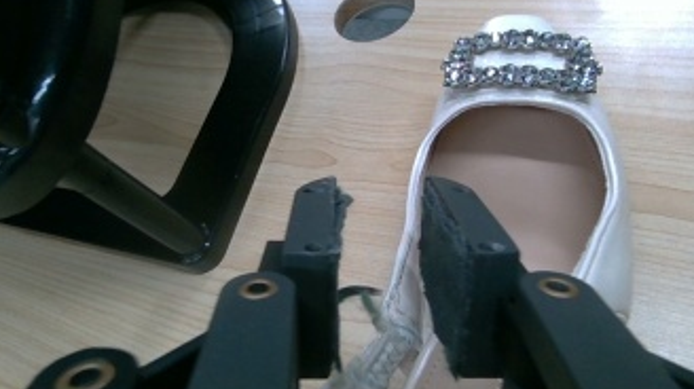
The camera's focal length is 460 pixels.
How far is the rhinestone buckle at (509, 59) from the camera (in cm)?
16.6
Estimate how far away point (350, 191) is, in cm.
22.1
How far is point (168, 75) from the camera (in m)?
0.305
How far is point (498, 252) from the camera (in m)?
0.075
